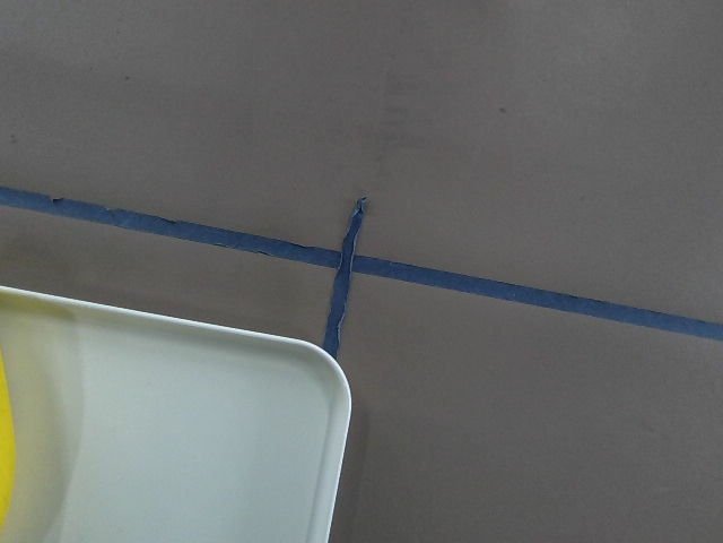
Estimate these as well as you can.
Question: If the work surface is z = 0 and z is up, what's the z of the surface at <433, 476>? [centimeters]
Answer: 0.0 cm

